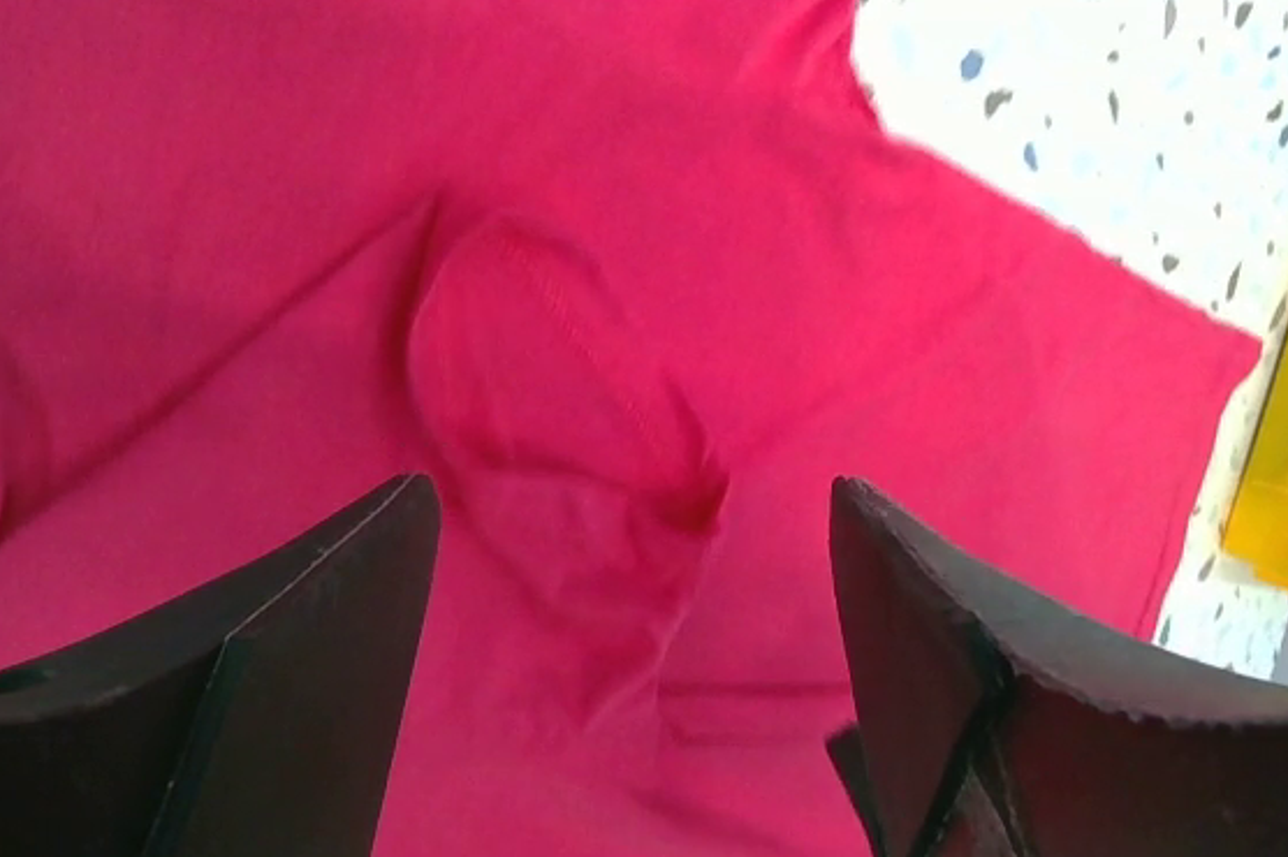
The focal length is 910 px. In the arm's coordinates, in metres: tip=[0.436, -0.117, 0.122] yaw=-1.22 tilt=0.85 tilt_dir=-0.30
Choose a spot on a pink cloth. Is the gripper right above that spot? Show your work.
Pink cloth: pixel (390, 126)
Spot straight below the gripper: (413, 369)
Gap right in the image ≈ -0.001 m
Gap up in the image ≈ 0.061 m
Image right, in the arm's axes = (cos(yaw), sin(yaw)) = (cos(-1.22), sin(-1.22)) = (0.344, -0.939)
Image up, in the arm's axes = (-sin(yaw), cos(yaw)) = (0.939, 0.344)
Move = gap right · image right + gap up · image up = -0.001 · (0.344, -0.939) + 0.061 · (0.939, 0.344) = (0.057, 0.022) m
Goal = tip + move = (0.436, -0.117) + (0.057, 0.022) = (0.493, -0.095) m
Length of the move = √(0.057² + 0.022²) = 0.061 m
Lined up (within 0.02 m)? 0.061 ≥ 0.02, so no
